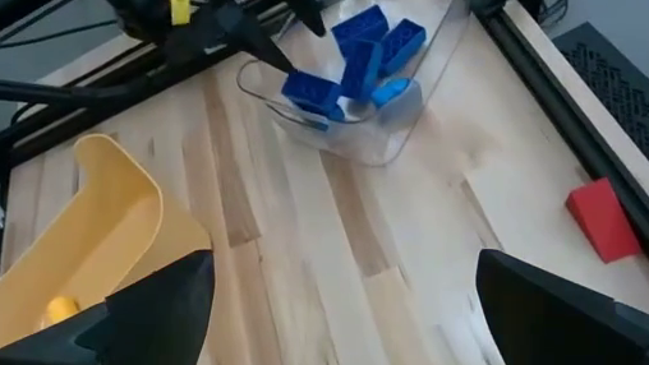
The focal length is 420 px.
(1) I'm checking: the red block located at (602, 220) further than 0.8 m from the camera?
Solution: nope
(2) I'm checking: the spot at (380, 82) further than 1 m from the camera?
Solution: nope
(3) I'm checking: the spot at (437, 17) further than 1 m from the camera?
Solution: nope
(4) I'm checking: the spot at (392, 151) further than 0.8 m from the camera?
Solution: nope
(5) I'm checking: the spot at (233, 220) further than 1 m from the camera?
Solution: nope
